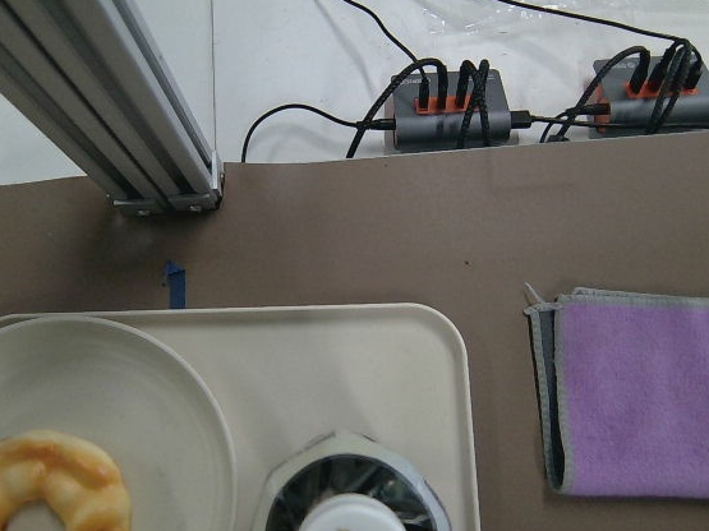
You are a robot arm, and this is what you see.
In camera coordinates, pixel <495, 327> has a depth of 0.37 m.
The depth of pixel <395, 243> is 0.39 m.
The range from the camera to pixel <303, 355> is 0.36 m.
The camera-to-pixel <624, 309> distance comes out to 0.37 m.
